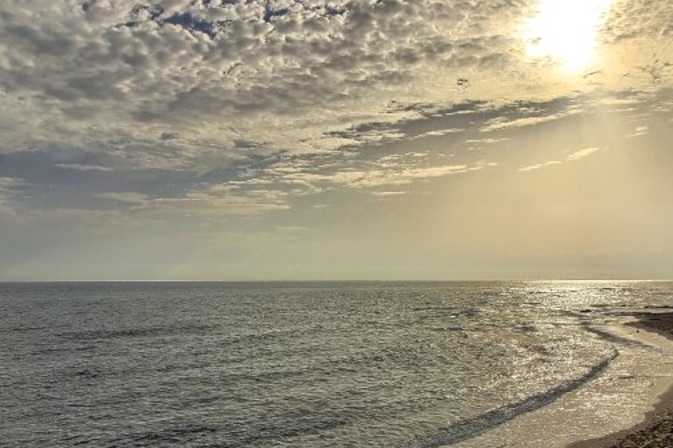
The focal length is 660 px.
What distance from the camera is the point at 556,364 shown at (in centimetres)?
3406

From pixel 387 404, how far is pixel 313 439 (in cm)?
539

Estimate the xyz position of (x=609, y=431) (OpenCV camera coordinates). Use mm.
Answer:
(7803, 5952, 18351)

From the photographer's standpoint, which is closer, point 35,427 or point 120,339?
point 35,427

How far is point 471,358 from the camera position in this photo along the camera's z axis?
122 ft

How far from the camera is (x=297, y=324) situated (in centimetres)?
6682

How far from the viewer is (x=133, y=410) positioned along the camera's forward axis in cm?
2394

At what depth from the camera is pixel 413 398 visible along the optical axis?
81.8 feet

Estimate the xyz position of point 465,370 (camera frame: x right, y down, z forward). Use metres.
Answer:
(6.43, 7.33, 32.33)

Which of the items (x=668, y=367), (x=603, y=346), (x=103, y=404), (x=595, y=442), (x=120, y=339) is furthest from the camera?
(x=120, y=339)

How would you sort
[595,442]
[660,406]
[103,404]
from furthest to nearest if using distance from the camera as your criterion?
[103,404] > [660,406] > [595,442]

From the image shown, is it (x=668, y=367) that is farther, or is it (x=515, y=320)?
(x=515, y=320)

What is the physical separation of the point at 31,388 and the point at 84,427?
9933 mm

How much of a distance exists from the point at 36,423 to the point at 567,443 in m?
17.2

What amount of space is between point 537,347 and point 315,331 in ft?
69.6

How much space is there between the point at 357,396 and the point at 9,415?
506 inches

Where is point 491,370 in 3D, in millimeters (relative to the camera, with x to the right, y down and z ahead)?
(7683, 7327, 32286)

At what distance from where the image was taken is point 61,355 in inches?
1687

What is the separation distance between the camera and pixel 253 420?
2137cm

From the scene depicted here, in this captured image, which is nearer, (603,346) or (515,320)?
(603,346)

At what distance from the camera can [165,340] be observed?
167 ft

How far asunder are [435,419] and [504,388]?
6.68 meters

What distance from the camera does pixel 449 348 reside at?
42500 millimetres
